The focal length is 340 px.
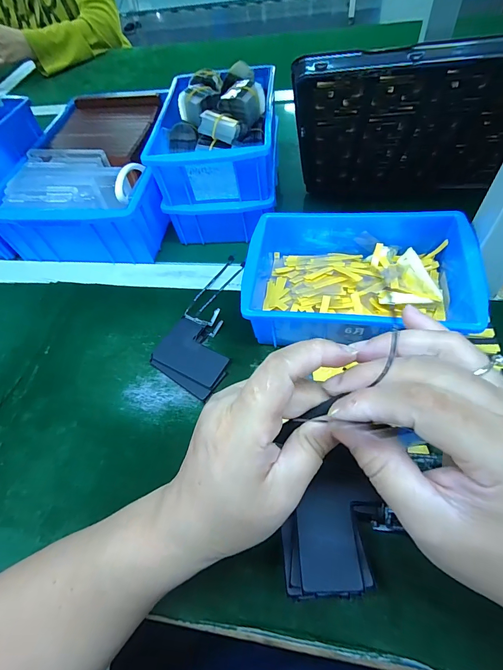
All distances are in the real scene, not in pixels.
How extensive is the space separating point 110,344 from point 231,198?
211 mm

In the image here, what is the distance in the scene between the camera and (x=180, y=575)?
175mm

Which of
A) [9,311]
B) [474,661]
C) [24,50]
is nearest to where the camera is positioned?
[474,661]

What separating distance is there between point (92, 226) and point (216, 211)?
5.61 inches

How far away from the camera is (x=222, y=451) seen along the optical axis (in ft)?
0.501

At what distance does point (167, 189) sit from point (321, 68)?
0.201 metres

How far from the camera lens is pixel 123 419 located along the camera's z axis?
325mm

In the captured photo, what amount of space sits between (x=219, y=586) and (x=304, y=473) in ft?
0.481

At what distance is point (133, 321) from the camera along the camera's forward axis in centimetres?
39.1

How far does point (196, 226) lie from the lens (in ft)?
1.389

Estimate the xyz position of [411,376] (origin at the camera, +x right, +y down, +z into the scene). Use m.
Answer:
(0.066, 0.017, 0.143)

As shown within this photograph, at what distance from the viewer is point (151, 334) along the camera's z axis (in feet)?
1.239

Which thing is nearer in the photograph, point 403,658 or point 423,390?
point 423,390

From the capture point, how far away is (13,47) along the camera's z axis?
834 millimetres

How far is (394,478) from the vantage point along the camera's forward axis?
0.467ft

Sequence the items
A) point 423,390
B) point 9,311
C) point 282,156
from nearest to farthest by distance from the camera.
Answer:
point 423,390 → point 9,311 → point 282,156

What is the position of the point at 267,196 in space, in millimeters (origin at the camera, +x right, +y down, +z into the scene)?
(18, -154, 384)

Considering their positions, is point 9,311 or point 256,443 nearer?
point 256,443

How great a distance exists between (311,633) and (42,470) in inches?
9.84

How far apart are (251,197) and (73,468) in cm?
32.3

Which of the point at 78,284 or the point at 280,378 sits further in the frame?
the point at 78,284

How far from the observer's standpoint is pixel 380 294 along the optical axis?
331 millimetres

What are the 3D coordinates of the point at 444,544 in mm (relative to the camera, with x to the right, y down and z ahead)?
(74, 80, 132)
